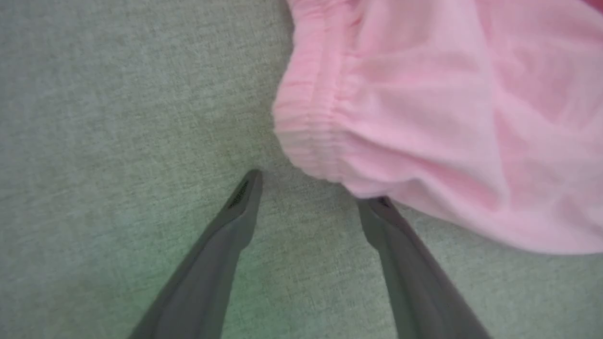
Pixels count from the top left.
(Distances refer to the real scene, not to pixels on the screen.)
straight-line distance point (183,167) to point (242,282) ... 0.05m
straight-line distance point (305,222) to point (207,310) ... 0.05m
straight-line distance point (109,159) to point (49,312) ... 0.07m
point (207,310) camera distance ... 0.06m
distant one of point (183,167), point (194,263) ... point (183,167)
